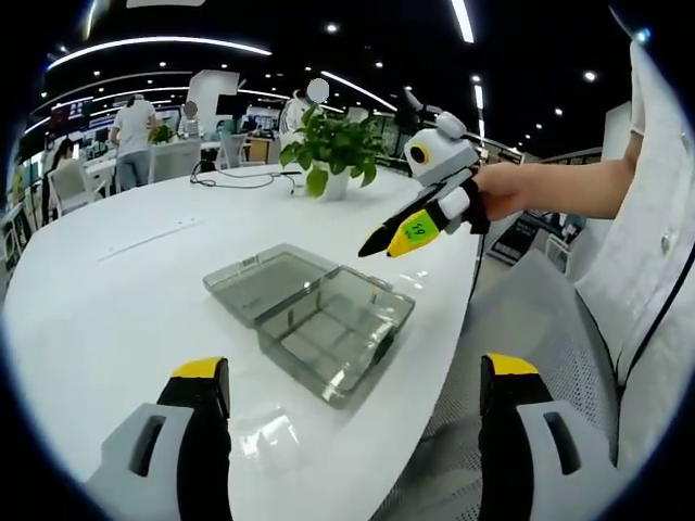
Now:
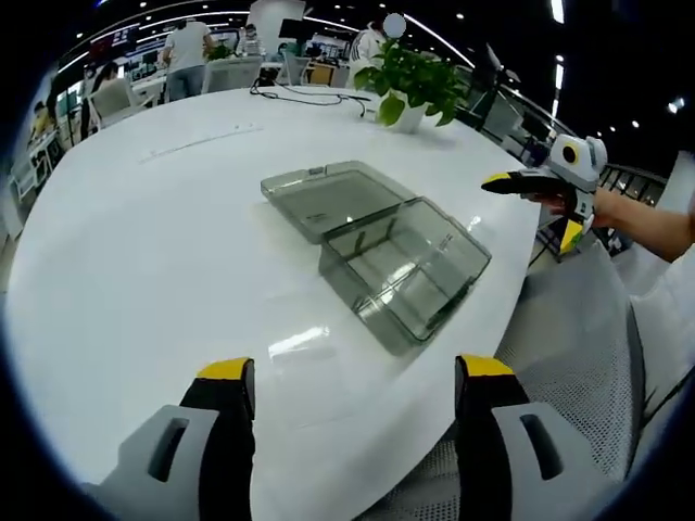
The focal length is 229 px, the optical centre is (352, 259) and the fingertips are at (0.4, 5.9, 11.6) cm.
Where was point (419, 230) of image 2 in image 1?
[347, 295]
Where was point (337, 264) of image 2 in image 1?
[272, 345]
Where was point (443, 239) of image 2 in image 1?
[369, 298]
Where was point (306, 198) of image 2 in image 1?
[242, 287]
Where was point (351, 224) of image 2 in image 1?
[277, 306]
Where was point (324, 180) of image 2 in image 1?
[257, 268]
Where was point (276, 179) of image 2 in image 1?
[215, 274]
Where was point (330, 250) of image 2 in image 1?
[264, 333]
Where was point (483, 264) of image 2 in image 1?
[407, 310]
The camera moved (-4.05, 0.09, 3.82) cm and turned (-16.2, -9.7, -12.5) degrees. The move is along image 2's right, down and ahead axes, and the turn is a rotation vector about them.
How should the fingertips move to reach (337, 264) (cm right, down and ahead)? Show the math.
Match in image 1: (272, 345)
Lens distortion: too large to triangulate
Estimated depth ~ 18.1 cm
Right of the camera = (x - centre x) * depth / focal length = (337 - 352) * 18.1 / 229 = -1.2 cm
Down from the camera = (y - centre y) * depth / focal length = (264 - 259) * 18.1 / 229 = 0.4 cm
From the fingertips = (right, down, depth) - fingertips = (-1.2, 0.4, 18.1) - (0.4, 5.9, 11.6) = (-1.6, -5.5, 6.5) cm
Is that point where the fingertips would close? no
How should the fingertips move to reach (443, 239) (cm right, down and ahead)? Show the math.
Match in image 1: (369, 298)
Lens distortion: too large to triangulate
Estimated depth ~ 27.2 cm
Right of the camera ~ 11.4 cm
Down from the camera ~ -2.5 cm
From the fingertips = (right, down, depth) - fingertips = (11.4, -2.5, 27.2) - (0.4, 5.9, 11.6) = (11.0, -8.4, 15.6) cm
Is that point where the fingertips would close? no
